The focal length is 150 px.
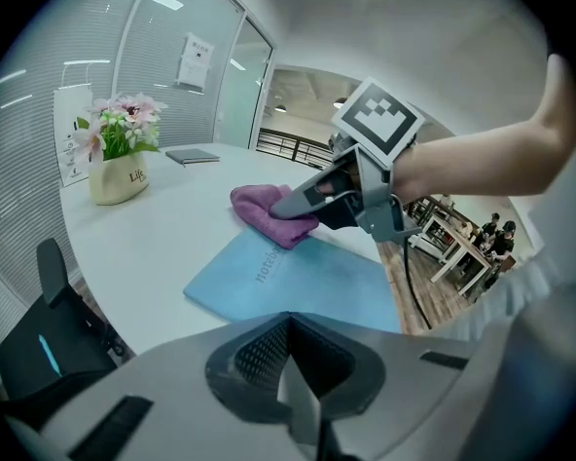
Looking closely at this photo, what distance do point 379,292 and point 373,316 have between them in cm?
4.0

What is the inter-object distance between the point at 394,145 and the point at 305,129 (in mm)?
4484

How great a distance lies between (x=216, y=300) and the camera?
10.5 centimetres

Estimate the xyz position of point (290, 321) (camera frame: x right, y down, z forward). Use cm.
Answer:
(0.2, 6.9, 10.1)

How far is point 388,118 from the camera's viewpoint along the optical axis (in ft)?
0.313

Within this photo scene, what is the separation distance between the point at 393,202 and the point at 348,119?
0.094 metres

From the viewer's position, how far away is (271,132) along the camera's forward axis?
2523mm

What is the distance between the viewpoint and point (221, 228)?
7.63 inches

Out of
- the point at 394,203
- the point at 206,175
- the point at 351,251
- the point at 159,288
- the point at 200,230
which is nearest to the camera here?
the point at 159,288

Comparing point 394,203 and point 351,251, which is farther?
point 351,251

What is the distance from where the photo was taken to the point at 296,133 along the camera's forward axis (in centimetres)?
370.0

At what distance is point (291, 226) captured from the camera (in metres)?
0.177

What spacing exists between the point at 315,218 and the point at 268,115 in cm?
486.1

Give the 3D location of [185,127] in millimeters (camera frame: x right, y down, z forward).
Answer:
(-1009, -1036, 1120)

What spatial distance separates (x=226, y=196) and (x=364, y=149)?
0.828ft

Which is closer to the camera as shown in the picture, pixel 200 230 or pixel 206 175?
pixel 200 230

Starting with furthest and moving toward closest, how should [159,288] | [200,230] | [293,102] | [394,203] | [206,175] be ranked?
[293,102] > [206,175] > [200,230] > [394,203] > [159,288]

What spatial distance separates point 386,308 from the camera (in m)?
0.135

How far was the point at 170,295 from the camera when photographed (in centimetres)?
10.1

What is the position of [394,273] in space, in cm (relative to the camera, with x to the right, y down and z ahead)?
(126.4, 49.5, 146.9)

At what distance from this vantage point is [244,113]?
1.933m

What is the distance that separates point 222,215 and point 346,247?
0.205 metres

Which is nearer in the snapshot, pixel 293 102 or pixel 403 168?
pixel 403 168
